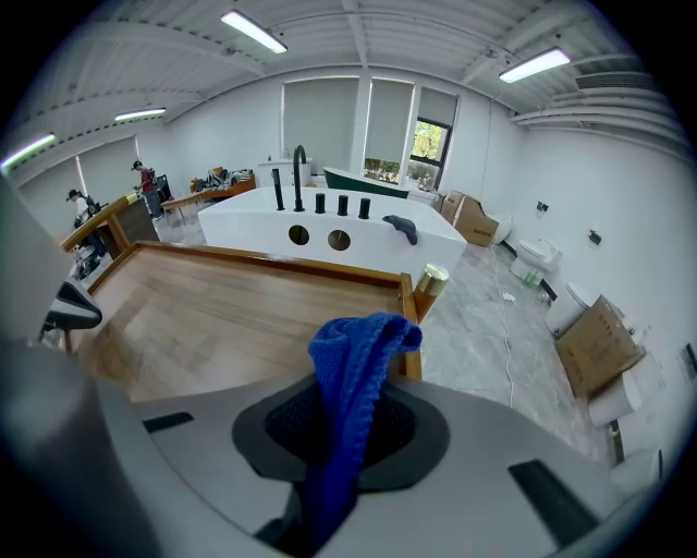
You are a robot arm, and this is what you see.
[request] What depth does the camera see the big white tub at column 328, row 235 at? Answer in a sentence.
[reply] The camera depth at the big white tub at column 328, row 235 is 76 cm.
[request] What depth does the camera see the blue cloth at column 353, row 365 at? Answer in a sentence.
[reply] The camera depth at the blue cloth at column 353, row 365 is 7 cm.
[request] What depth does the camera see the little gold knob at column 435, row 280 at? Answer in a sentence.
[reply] The camera depth at the little gold knob at column 435, row 280 is 14 cm.
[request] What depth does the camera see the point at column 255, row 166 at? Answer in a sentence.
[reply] The camera depth at the point at column 255, row 166 is 303 cm.
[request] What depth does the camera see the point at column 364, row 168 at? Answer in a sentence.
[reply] The camera depth at the point at column 364, row 168 is 310 cm.
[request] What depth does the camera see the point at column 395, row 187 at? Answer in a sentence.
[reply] The camera depth at the point at column 395, row 187 is 202 cm.
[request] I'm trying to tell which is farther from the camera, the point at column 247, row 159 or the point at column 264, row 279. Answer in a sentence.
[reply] Of the point at column 247, row 159 and the point at column 264, row 279, the one sitting further away is the point at column 247, row 159.
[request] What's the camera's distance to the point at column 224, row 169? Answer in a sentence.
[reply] The distance between the lens and the point at column 224, row 169 is 298 cm.
